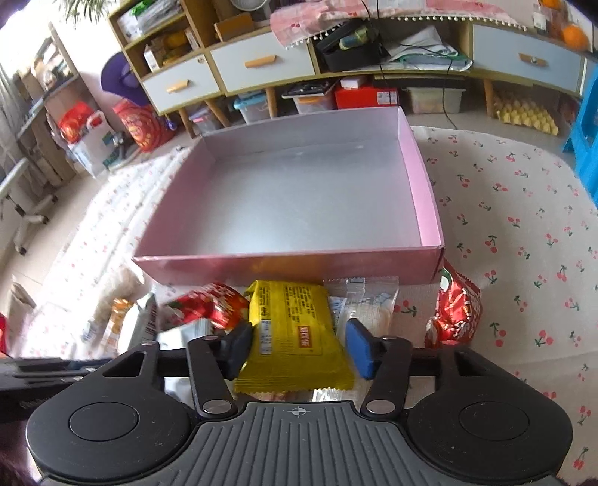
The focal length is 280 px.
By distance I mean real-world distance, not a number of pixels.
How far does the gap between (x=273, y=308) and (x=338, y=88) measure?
39.09 inches

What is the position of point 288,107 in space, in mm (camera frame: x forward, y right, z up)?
(1070, -49, 645)

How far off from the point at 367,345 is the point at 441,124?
100.7 centimetres

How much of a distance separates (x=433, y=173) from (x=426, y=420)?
0.268m

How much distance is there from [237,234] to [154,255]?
87mm

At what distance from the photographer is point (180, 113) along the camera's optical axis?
1.101m

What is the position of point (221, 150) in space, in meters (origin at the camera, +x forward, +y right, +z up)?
(0.343, -0.104, 0.143)

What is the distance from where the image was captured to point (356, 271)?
19.2 cm

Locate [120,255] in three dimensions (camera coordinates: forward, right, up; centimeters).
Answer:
(31.0, -23.3, 0.3)

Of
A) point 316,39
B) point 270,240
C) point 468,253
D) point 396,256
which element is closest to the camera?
point 396,256

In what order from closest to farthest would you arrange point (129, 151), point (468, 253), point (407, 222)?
point (468, 253) → point (407, 222) → point (129, 151)

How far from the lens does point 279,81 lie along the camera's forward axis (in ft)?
2.910

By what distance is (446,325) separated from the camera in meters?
0.145

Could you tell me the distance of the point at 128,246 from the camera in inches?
12.39

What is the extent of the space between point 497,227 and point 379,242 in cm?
11.4

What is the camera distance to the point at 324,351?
6.02 inches

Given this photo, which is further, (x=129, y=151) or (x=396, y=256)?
(x=129, y=151)

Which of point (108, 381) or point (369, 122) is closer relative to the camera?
point (108, 381)

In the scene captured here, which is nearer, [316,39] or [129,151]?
[316,39]

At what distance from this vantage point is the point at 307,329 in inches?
6.41

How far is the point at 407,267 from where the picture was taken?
179mm

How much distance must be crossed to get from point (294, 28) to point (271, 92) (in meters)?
0.305

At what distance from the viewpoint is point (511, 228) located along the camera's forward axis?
7.84 inches
